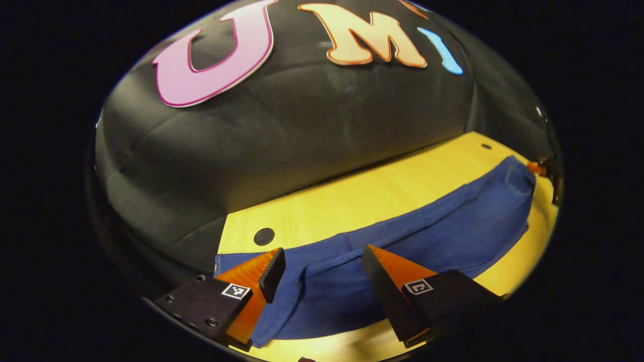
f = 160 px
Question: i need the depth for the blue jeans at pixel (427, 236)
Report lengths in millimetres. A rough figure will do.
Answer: 219 mm

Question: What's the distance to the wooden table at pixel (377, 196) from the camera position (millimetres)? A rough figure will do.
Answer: 355 mm

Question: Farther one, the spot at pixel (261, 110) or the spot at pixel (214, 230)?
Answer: The spot at pixel (214, 230)

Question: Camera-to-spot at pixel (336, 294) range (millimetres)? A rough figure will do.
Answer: 179 mm

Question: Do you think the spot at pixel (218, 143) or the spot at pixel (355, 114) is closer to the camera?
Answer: The spot at pixel (218, 143)

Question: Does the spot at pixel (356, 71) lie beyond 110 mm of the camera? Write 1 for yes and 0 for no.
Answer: 1

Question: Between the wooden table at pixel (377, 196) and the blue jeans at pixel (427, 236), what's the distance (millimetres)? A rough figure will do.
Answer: 162 mm

